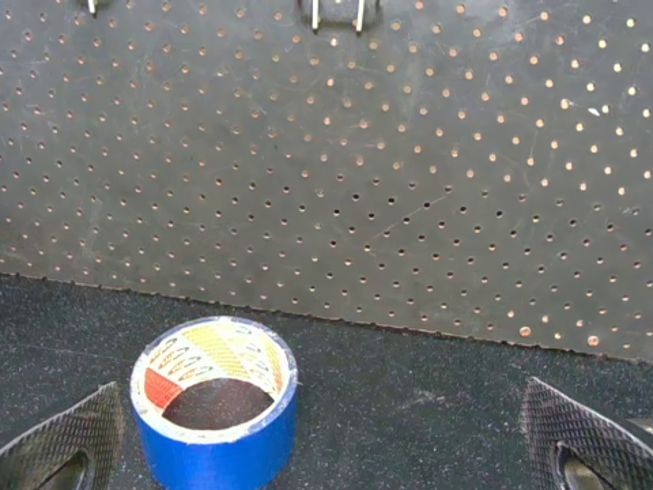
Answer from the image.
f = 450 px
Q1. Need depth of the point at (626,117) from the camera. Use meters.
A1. About 0.28 metres.

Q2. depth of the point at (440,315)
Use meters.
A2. About 0.35 metres.

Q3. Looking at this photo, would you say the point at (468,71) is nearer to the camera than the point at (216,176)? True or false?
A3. True.

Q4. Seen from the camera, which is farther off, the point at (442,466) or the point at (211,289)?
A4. The point at (211,289).

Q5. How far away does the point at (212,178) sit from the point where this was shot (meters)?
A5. About 0.33 metres.

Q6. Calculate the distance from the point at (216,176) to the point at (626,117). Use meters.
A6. About 0.28 metres.

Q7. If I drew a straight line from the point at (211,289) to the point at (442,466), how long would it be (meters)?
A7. About 0.22 metres.

